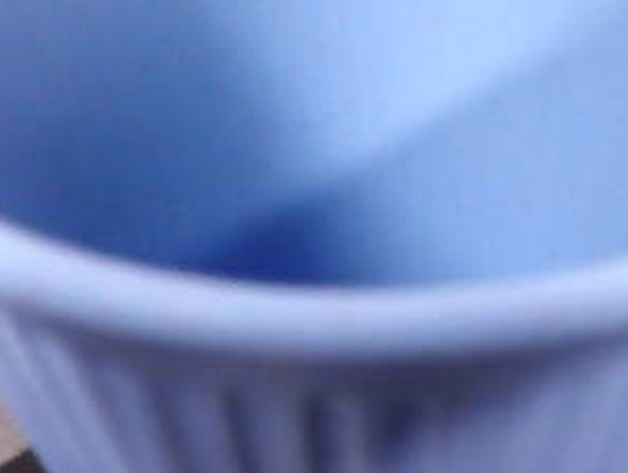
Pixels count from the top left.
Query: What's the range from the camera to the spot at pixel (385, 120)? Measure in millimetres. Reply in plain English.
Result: The spot at pixel (385, 120) is at a depth of 120 millimetres.
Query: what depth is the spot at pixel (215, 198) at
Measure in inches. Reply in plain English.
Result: The spot at pixel (215, 198) lies at roughly 4.8 inches from the camera.
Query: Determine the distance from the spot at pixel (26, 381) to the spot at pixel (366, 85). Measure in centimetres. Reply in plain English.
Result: In the real scene, the spot at pixel (26, 381) and the spot at pixel (366, 85) are separated by 6.7 centimetres, point to point.
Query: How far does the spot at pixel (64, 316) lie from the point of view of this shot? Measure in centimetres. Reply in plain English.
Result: The distance between the lens and the spot at pixel (64, 316) is 5.1 centimetres.
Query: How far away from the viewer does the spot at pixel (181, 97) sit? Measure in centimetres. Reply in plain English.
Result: Measured from the camera, the spot at pixel (181, 97) is 11.2 centimetres away.
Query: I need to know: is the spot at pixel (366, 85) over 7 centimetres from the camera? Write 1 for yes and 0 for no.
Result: 1
